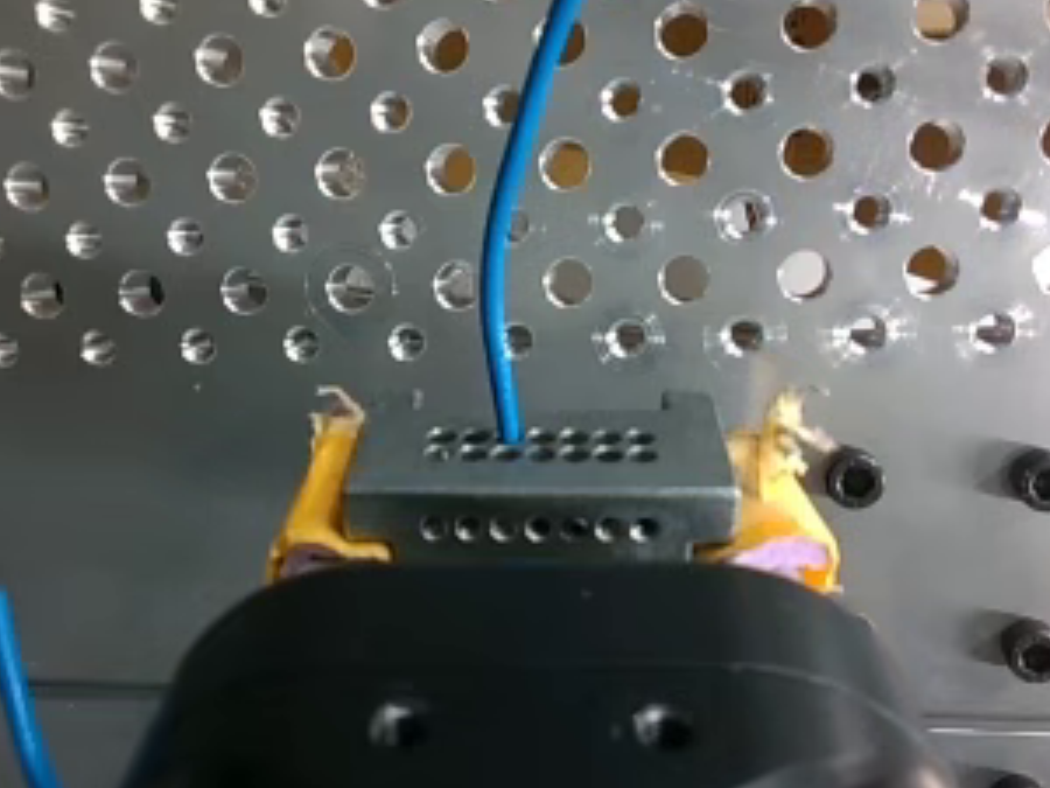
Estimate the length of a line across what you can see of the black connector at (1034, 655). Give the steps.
Physical span ≈ 1.1 cm
Edge pixels: (1034, 621), (1034, 681)
Span in the image = 681 - 621 = 60 px
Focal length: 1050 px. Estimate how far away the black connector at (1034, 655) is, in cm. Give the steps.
Depth = focal length · physical span / span in the image = 1050 · 1.1 / 60 = 19.2 cm
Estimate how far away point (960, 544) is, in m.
0.183
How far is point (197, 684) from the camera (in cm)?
8.0
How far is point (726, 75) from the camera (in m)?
0.173
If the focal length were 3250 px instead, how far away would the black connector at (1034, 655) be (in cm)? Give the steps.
Depth = focal length · physical span / span in the image = 3250 · 1.1 / 60 = 59.6 cm
